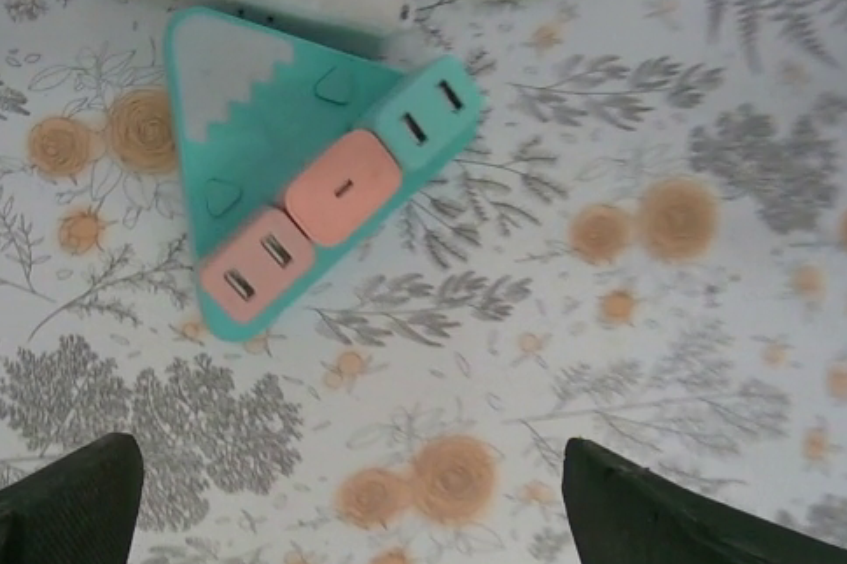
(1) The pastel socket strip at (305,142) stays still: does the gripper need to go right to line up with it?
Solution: No
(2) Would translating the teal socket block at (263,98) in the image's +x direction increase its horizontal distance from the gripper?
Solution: No
